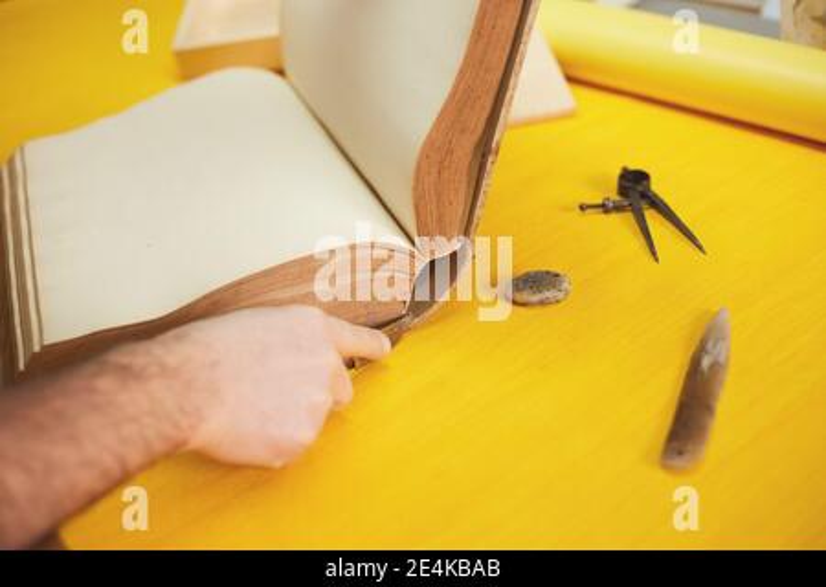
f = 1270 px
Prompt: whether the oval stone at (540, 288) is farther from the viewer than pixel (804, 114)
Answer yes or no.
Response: No

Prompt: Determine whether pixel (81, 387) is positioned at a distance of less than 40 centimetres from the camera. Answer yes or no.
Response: No

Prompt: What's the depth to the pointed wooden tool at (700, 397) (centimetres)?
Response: 80.3 centimetres

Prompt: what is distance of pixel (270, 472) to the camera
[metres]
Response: 0.771 metres

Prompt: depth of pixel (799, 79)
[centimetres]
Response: 109.2 centimetres

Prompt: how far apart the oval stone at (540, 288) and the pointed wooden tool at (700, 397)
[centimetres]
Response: 15.1 centimetres

